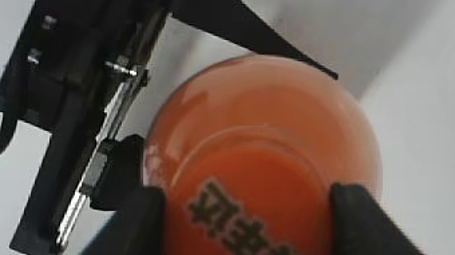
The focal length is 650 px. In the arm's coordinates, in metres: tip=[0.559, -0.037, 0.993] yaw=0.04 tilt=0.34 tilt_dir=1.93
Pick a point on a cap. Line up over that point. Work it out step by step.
Cap: pixel (249, 227)
Going straight down, the gripper lands at: (250, 239)
Offset right in the image ~ 0.001 m
Offset up in the image ~ 0.007 m
Image right, in the arm's axes = (cos(yaw), sin(yaw)) = (cos(0.04), sin(0.04)) = (0.999, 0.040)
Image up, in the arm's axes = (-sin(yaw), cos(yaw)) = (-0.040, 0.999)
Move = offset right * image right + offset up * image up = 0.001 * (0.999, 0.040) + 0.007 * (-0.040, 0.999) = (0.001, 0.007) m
New position = tip + move = (0.559, -0.037) + (0.001, 0.007) = (0.560, -0.030) m
Length of the move = sqrt(0.001**2 + 0.007**2) = 0.007 m
Lined up before moving (within 0.02 m)? 0.007 < 0.02, so yes
